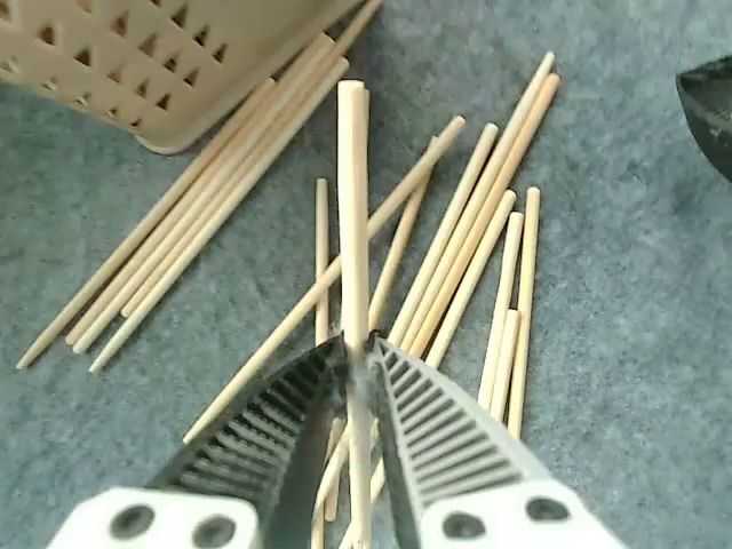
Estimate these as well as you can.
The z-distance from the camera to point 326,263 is 9.1 in.
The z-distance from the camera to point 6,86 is 10.3 in.
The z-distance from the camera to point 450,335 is 8.7 in.
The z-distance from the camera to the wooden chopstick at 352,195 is 5.1 in.
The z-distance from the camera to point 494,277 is 8.7 in.
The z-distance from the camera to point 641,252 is 8.4 in.
